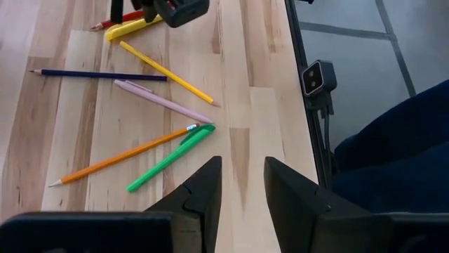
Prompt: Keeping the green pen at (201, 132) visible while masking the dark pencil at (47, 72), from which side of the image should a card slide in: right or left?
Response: left

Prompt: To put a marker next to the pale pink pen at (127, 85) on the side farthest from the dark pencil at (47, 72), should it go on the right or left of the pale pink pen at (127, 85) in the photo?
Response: right

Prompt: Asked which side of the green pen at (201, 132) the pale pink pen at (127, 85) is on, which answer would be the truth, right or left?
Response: left

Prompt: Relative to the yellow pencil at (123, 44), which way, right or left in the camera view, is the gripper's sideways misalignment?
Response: right

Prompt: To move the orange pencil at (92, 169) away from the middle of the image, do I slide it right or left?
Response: left

